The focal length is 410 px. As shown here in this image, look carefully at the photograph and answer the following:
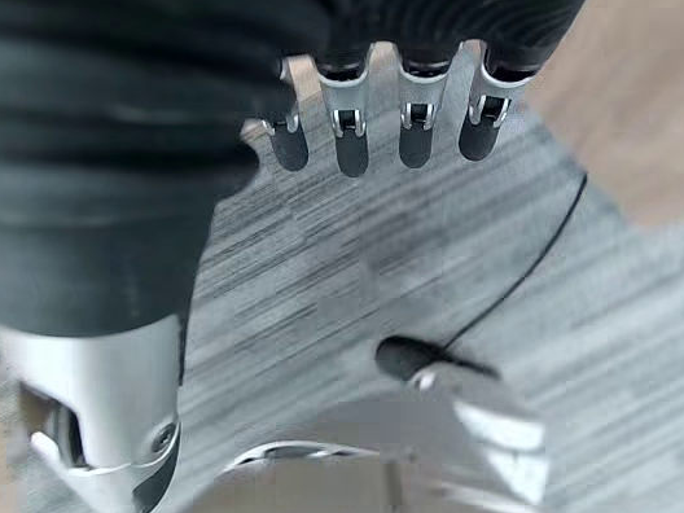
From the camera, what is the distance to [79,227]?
54 mm

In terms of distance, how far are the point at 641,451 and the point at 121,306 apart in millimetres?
707

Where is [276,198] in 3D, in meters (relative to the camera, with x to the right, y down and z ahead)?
(-0.102, -0.089, 0.636)

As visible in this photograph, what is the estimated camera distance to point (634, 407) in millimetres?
562

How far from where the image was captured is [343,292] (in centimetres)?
61.5

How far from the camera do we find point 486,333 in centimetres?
58.8

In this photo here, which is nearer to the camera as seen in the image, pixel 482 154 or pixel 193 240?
pixel 193 240

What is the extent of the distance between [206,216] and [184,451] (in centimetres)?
67.5

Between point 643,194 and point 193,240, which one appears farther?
point 643,194

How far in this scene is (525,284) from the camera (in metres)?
0.588

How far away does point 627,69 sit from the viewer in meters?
0.399

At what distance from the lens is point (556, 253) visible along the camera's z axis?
0.587 m

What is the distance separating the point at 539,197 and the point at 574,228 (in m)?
0.064

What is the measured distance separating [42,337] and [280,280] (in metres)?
0.567

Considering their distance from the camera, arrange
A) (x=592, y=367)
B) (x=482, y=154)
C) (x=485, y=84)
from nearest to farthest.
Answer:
1. (x=485, y=84)
2. (x=482, y=154)
3. (x=592, y=367)

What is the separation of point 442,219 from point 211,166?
57.3 cm

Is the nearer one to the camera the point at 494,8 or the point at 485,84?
the point at 494,8

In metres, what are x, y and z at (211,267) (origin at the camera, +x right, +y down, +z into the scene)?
(-0.204, 0.018, 0.640)

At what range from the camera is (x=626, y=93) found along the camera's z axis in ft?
1.380

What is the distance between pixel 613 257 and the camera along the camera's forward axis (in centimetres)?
57.8

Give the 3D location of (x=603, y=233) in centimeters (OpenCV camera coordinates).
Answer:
(36.5, -3.2, 58.2)

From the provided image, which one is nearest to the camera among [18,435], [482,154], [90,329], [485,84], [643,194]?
[90,329]

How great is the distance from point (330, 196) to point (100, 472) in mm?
561
